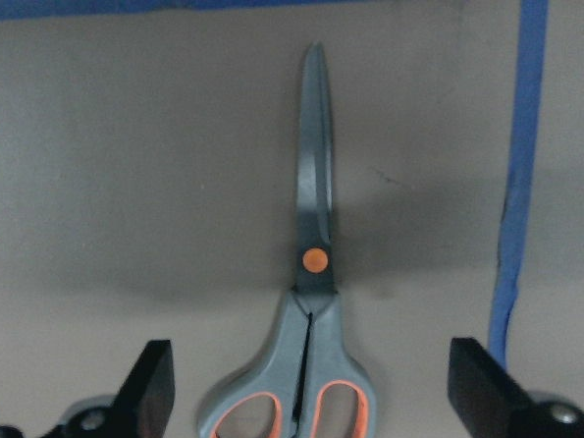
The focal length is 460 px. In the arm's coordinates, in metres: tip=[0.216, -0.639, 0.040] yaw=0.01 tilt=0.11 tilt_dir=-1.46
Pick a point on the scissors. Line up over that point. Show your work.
Scissors: at (314, 259)
Going straight down, the gripper lands at: (305, 298)
Gap right in the picture ≈ 0.004 m
Gap up in the picture ≈ 0.017 m
Picture right, in the arm's axes = (cos(yaw), sin(yaw)) = (cos(0.01), sin(0.01)) = (1.000, 0.010)
Picture up, in the arm's axes = (-sin(yaw), cos(yaw)) = (-0.010, 1.000)
Move = gap right · picture right + gap up · picture up = 0.004 · (1.000, 0.010) + 0.017 · (-0.010, 1.000) = (0.004, 0.017) m
Goal = tip + move = (0.216, -0.639) + (0.004, 0.017) = (0.220, -0.622) m
Length of the move = √(0.004² + 0.017²) = 0.017 m
Lined up before the move (within 0.02 m)? 0.017 < 0.02, so yes
